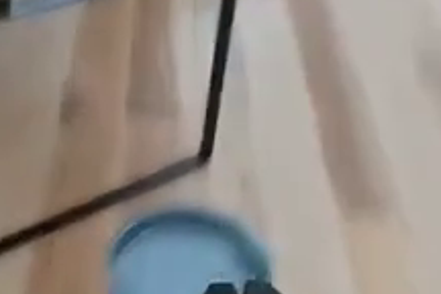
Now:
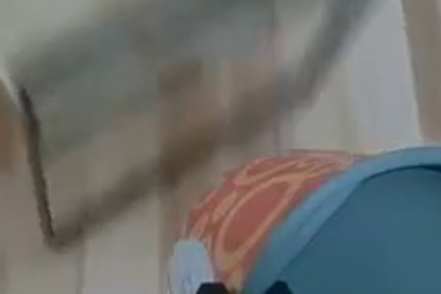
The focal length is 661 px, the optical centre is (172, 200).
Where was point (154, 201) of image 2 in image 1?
[23, 256]
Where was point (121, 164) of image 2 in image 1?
out of view
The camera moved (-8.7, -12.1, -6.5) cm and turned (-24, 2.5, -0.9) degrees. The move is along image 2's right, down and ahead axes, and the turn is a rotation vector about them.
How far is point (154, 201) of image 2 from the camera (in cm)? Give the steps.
Same point in image 1: (23, 256)
Lens distortion: small
With the camera's turn undone = (23, 256) rotated by (24, -2.5, 0.9) degrees = (-16, -34)
Parallax in y = -34 - 201 = -235 px
Pixels from centre = -34 - 200 = -234 px
Depth = (focal length * move down - pixels from centre * move ahead) / parallax = (661 * (-12.1) - (-234) * (-6.5)) / (-235) = (-7998.1 - 1521) / (-235) = -9519.1 / (-235) = 40.5 cm
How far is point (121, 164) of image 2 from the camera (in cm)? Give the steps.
Same point in image 1: out of view, so can't triangulate
Estimated depth: about 41.0 cm
